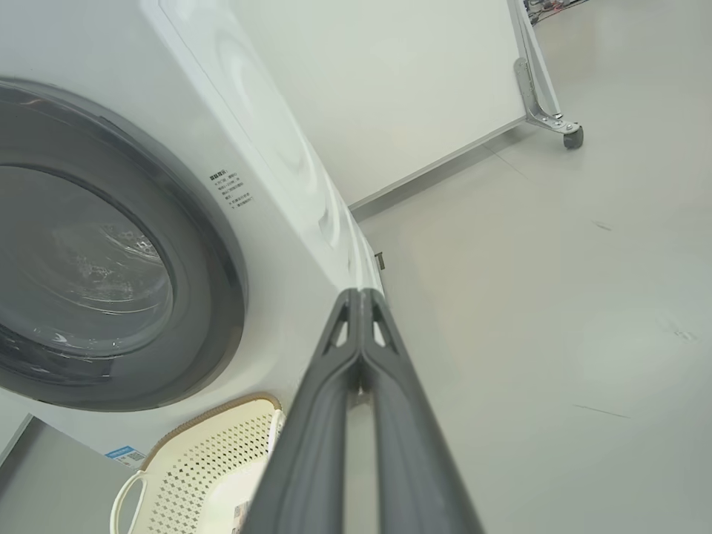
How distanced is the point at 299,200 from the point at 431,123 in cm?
59.6

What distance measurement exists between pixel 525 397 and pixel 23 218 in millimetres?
659

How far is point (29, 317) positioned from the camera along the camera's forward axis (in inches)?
18.76

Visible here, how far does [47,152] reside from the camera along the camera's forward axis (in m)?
0.34

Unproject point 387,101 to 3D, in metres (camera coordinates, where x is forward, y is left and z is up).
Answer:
(0.915, -0.076, 0.402)

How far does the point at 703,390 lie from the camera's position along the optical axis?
39.2 cm

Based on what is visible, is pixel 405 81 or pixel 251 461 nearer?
pixel 251 461

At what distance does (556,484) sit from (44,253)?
0.67 meters

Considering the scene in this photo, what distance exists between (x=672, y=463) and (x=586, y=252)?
1.170 feet

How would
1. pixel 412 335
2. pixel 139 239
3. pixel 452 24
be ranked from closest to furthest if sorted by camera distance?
1. pixel 139 239
2. pixel 412 335
3. pixel 452 24

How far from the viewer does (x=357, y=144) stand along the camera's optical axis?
3.149 feet

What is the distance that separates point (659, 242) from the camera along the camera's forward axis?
56.8 centimetres

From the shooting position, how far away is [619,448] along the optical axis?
0.39 m

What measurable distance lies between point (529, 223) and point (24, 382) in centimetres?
89.7

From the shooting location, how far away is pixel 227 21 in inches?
22.33

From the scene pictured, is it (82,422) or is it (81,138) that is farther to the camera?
(82,422)

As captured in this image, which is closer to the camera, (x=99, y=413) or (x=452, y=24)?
(x=99, y=413)

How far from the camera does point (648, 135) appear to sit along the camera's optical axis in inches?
30.48

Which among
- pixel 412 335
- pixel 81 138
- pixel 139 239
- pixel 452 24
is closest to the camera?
pixel 81 138

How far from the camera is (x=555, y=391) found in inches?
18.47

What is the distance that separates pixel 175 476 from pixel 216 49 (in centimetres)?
62.9

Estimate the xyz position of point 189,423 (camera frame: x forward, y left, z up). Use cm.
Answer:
(56.2, 26.9, -25.1)

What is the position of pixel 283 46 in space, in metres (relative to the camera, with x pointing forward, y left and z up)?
(0.840, 0.162, 0.495)
